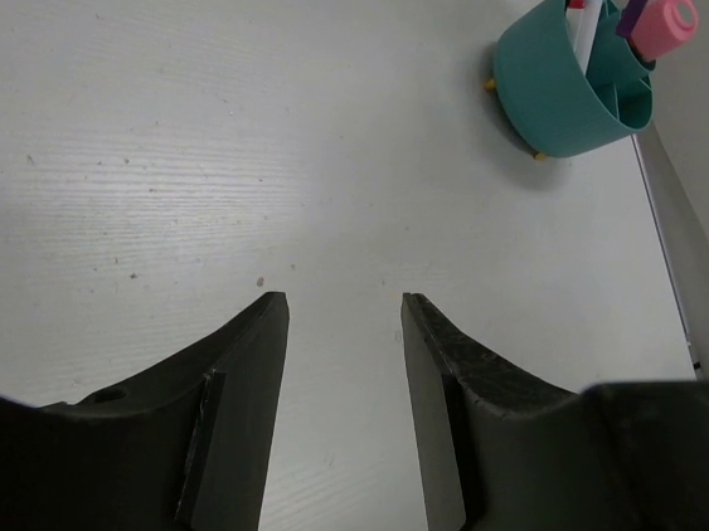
With 10cm more along my pointing direction, would I still be short of the teal organiser cup seen at 564,115? Format: JSON -> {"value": true}
what sideways move puts the gripper in line with the teal organiser cup seen at 564,115 (cm)? Format: JSON Count right as positive. -> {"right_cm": 18.4}
Say whether the arm needs to shift left or right to align with the pink marker seen at 663,28. Format: JSON -> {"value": "right"}
Guess how far the pink marker seen at 663,28 is from the lens. I need it in cm. Format: JSON -> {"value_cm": 38.7}
